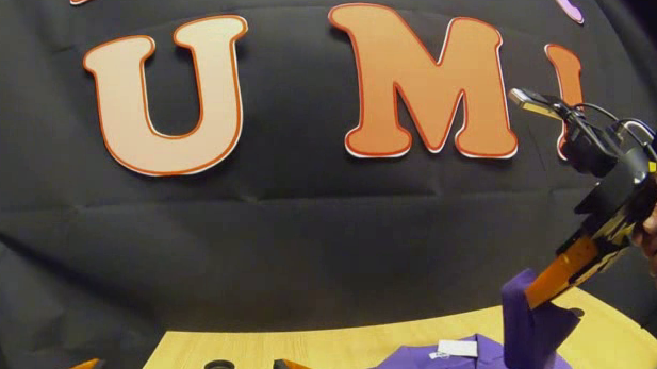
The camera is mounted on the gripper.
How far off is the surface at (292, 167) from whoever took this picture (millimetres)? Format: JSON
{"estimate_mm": 477}
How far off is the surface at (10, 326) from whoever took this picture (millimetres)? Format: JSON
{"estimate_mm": 348}
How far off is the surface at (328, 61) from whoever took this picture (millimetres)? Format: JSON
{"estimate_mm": 464}
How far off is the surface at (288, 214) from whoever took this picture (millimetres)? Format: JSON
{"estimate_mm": 481}
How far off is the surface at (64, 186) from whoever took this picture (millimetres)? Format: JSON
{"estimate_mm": 406}
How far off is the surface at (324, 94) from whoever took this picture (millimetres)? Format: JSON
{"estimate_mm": 475}
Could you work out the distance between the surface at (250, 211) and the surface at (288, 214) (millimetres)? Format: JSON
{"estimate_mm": 53}
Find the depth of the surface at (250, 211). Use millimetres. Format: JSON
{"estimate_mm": 470}
